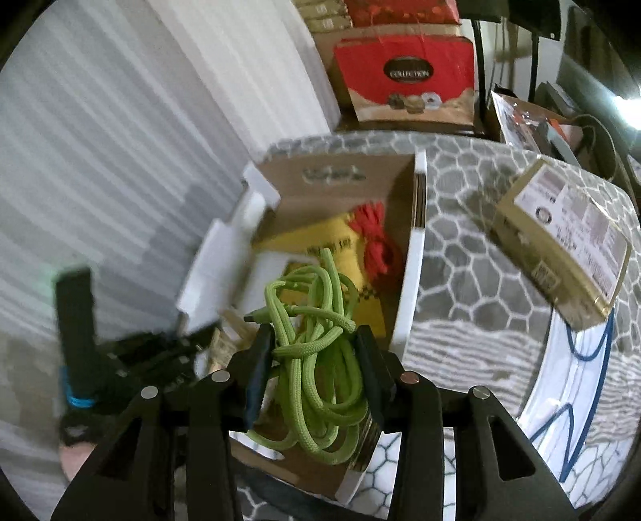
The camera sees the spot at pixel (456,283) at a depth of 7.1 in.
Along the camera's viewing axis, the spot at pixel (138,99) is 9.5 in out.
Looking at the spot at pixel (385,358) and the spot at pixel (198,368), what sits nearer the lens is the spot at pixel (385,358).
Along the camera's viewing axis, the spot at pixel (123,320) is 14.1 in out.
